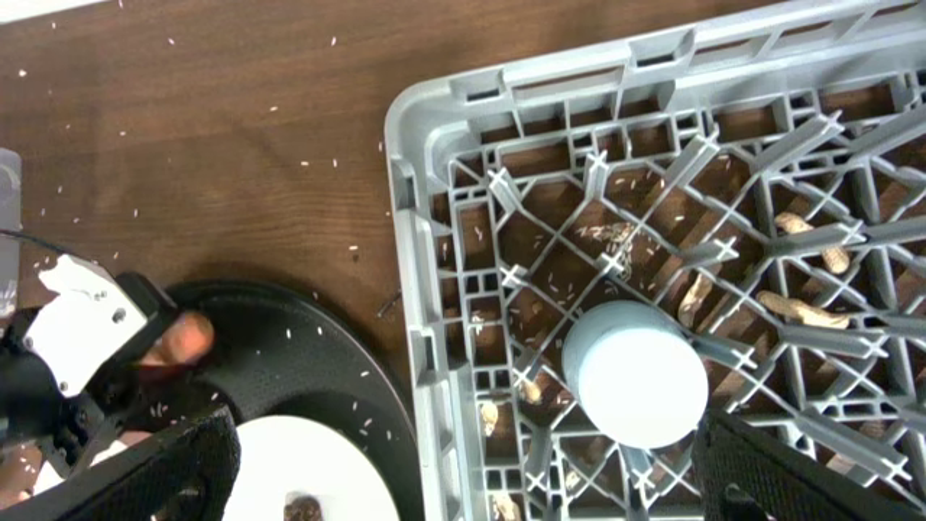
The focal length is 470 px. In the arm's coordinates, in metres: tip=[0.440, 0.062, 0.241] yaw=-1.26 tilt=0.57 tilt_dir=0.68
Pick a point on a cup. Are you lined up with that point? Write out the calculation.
Cup: at (635, 371)
Where the gripper would land: (538, 342)
Error right in the image ~ 0.051 m
Error up in the image ~ -0.004 m
Image right, in the arm's axes = (cos(yaw), sin(yaw)) = (cos(-1.26), sin(-1.26)) = (0.306, -0.952)
Image up, in the arm's axes = (-sin(yaw), cos(yaw)) = (0.952, 0.306)
Move = error right * image right + error up * image up = 0.051 * (0.306, -0.952) + (-0.004) * (0.952, 0.306) = (0.012, -0.050) m
New position = tip + move = (0.440, 0.062) + (0.012, -0.050) = (0.452, 0.012) m
Length of the move = sqrt(0.012**2 + (-0.050)**2) = 0.051 m
Lined up (within 0.02 m)? 0.051 >= 0.02, so no
